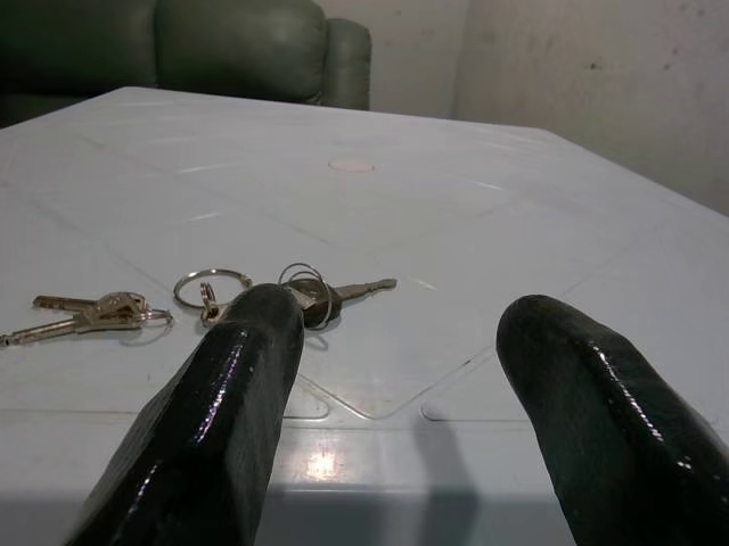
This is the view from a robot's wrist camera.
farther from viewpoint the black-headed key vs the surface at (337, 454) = the black-headed key
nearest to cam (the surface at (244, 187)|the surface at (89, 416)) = the surface at (89, 416)
